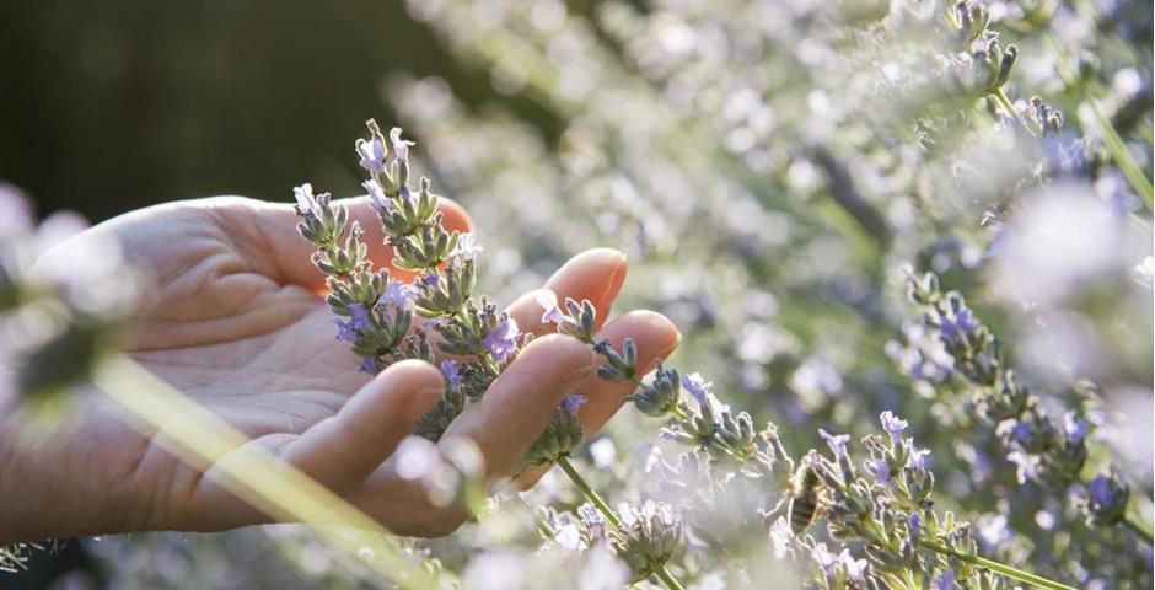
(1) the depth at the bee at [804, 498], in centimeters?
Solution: 38.9 centimetres
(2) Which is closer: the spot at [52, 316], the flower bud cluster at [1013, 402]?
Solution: The spot at [52, 316]
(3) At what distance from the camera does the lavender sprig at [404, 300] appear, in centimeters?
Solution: 41.6 centimetres
